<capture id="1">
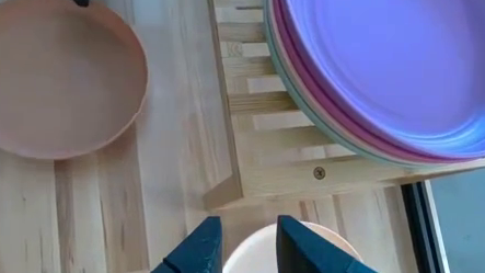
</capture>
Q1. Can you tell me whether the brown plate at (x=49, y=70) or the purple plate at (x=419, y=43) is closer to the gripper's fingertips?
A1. the purple plate

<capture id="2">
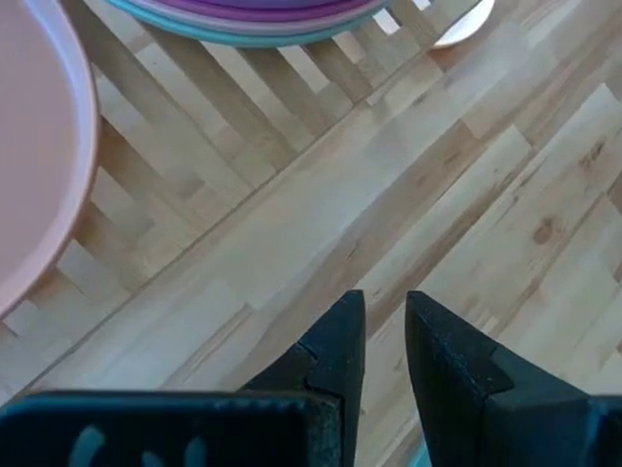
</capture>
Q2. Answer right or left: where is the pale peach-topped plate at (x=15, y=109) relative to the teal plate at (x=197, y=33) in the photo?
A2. left

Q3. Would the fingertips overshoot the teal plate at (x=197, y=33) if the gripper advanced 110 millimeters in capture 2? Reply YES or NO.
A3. YES

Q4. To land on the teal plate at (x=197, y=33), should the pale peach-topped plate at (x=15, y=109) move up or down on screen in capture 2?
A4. up

